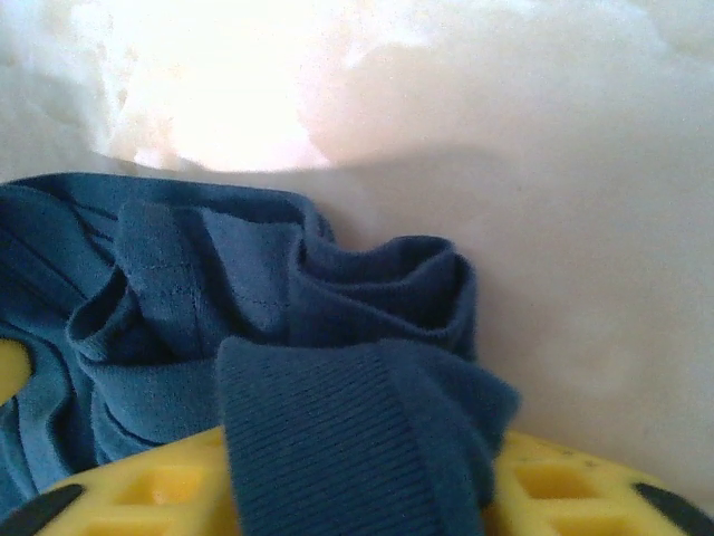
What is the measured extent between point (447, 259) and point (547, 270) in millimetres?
18

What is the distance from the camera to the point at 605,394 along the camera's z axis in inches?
3.04

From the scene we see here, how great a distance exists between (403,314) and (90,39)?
0.402ft

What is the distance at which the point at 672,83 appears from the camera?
6.4 cm

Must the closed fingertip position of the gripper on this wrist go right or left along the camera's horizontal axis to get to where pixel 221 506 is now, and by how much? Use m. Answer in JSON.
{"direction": "left", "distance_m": 0.020}

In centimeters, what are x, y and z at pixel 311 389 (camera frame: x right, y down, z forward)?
(-0.7, 1.7, 6.3)

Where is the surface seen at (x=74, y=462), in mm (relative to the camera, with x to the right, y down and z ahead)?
(-89, 59, 136)

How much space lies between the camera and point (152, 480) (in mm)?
70

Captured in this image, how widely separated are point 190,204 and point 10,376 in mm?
79

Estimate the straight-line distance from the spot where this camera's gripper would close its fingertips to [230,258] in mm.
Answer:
49

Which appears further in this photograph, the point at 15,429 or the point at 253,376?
the point at 15,429

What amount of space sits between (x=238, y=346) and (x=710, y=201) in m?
0.076

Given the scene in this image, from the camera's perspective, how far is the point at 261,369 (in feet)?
0.220

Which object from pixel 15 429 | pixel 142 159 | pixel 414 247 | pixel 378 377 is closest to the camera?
pixel 378 377

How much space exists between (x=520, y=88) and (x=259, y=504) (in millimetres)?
75

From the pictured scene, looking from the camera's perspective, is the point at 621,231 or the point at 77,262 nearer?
the point at 621,231

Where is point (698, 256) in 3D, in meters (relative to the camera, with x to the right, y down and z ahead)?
(0.053, -0.003, 0.067)

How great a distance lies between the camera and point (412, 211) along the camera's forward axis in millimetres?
88

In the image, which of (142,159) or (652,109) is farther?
(142,159)

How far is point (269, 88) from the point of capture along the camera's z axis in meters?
0.099

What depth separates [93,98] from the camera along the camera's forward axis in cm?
13.1

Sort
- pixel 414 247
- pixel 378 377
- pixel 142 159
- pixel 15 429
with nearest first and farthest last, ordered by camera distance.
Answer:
pixel 378 377 < pixel 414 247 < pixel 142 159 < pixel 15 429

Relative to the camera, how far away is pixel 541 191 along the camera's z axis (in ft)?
0.249

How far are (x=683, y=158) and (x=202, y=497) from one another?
86mm

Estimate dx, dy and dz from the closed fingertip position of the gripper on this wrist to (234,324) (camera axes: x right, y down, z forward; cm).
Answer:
(-2.9, -2.3, 0.9)

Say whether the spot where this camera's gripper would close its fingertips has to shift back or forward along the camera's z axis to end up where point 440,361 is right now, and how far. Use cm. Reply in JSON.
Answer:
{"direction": "back", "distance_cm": 2.4}

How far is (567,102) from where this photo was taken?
71 mm
